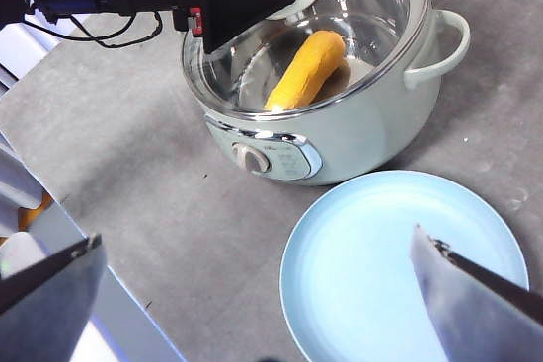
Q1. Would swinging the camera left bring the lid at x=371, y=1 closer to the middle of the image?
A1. no

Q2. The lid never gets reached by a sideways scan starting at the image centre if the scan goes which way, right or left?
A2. left

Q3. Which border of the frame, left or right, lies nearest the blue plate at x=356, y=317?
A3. right

